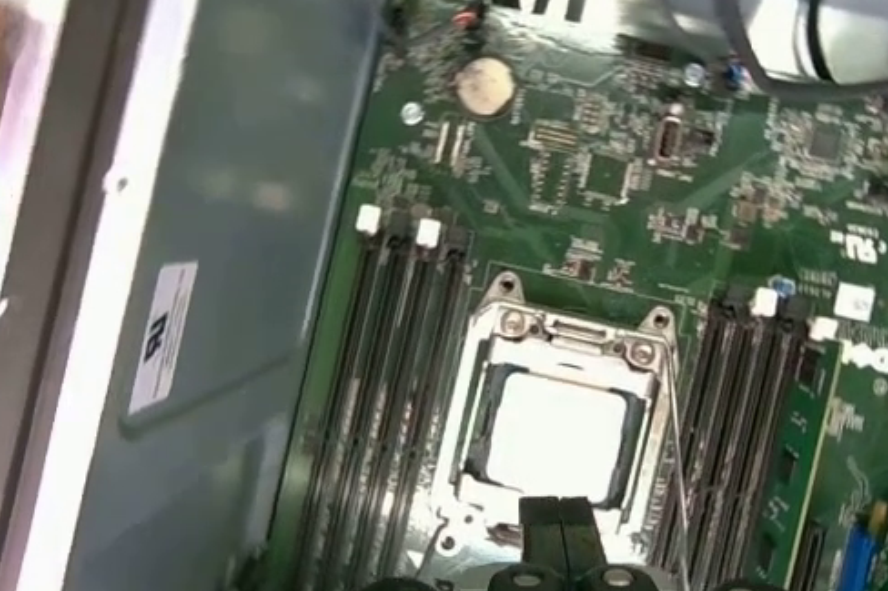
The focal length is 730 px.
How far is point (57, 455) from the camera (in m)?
0.106
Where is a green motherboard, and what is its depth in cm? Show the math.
Location: (816, 273)
Edge pixels: (682, 576), (697, 65)
Size in pixels = sqrt((697 - 682)^2 + (576 - 65)^2) = 511 px
Physical size ≈ 18.0 cm
Distance = focal length * physical size / size in pixels = 730 * 18.0 / 511 = 25.7 cm
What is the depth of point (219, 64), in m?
0.145
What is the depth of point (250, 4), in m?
0.153
